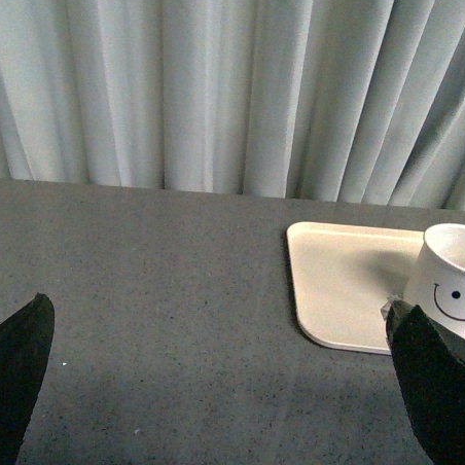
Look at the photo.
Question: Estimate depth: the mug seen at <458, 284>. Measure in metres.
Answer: About 0.36 meters.

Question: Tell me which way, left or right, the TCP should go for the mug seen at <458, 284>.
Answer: Right.

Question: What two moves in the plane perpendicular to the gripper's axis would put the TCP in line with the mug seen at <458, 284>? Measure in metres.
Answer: 0.24 meters right, 0.16 meters down.

